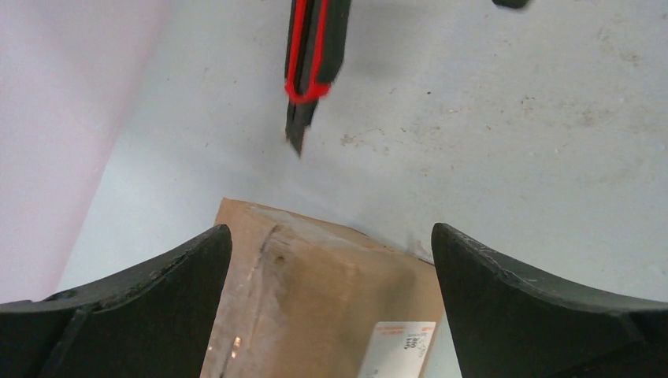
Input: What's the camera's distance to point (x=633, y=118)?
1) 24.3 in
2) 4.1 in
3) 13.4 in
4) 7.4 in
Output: 4
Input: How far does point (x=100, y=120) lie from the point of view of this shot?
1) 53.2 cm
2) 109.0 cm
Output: 1
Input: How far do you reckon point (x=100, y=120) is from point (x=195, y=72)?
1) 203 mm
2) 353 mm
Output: 1
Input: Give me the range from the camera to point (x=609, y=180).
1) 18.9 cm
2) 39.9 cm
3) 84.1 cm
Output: 1
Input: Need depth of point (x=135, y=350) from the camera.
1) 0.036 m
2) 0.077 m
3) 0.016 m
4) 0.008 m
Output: 2
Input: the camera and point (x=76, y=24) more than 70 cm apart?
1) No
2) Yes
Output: 1
